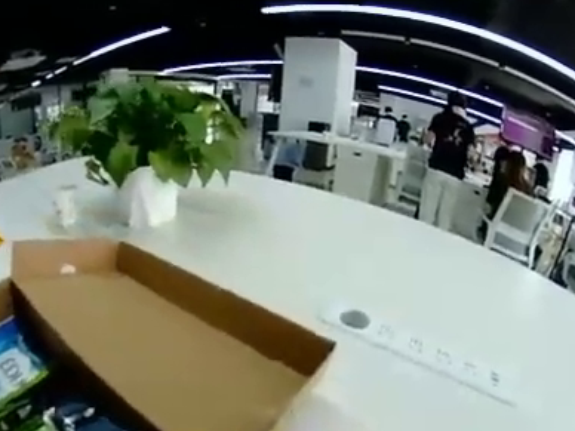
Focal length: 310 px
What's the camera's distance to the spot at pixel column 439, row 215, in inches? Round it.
99 in

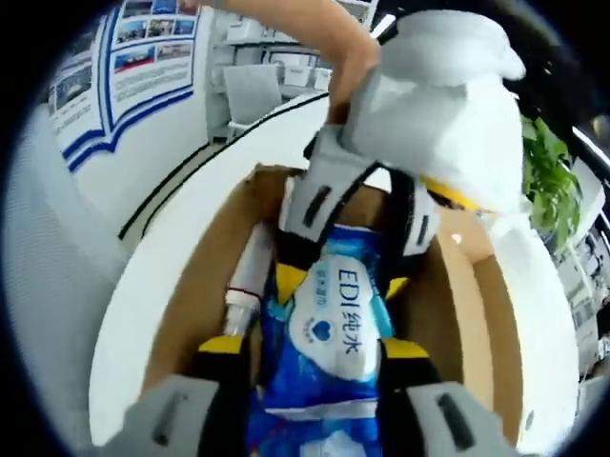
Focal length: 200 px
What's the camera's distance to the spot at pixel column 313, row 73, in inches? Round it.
57 in

